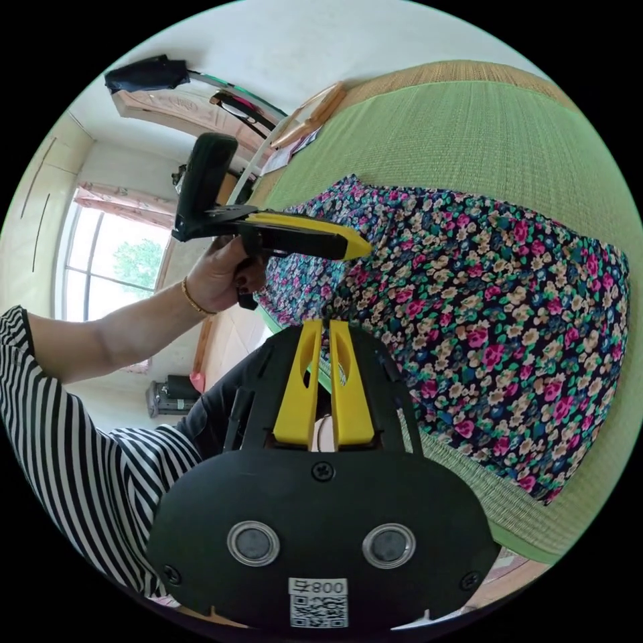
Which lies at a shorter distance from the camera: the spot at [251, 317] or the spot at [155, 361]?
spot at [251, 317]
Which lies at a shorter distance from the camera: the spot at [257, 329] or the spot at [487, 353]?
spot at [487, 353]
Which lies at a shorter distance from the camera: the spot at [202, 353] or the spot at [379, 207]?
spot at [379, 207]
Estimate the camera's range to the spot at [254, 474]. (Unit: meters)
0.04
